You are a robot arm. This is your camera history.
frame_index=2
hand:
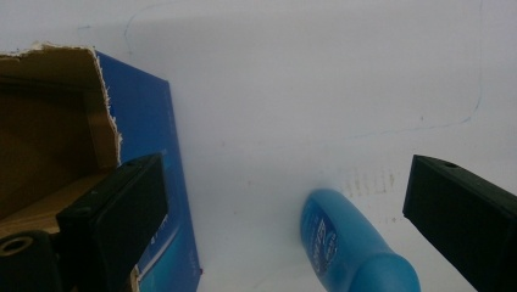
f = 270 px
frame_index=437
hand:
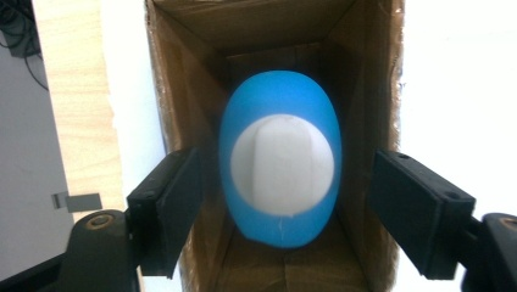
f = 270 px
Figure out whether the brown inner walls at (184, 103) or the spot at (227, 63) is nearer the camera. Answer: The brown inner walls at (184, 103).
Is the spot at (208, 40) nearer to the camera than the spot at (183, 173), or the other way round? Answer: The spot at (183, 173).
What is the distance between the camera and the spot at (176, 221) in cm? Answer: 7.4 centimetres.
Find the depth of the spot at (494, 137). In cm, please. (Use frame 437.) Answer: 27.4 centimetres.
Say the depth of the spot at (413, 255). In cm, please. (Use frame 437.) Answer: 7.3 centimetres.
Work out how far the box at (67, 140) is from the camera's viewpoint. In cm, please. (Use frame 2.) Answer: 25.5 centimetres.
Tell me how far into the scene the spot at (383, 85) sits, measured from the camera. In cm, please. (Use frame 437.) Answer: 11.0 centimetres.
